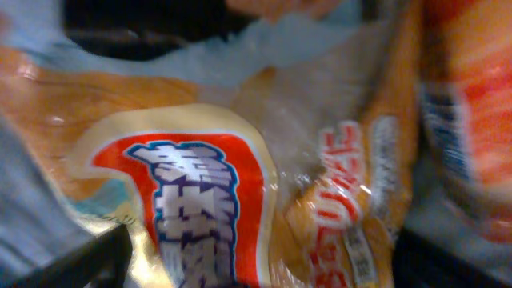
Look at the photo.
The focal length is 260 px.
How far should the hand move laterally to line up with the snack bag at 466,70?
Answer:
Estimate: 0.045m right.
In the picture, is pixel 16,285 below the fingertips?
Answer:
Yes.
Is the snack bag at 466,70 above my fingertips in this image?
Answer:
Yes.
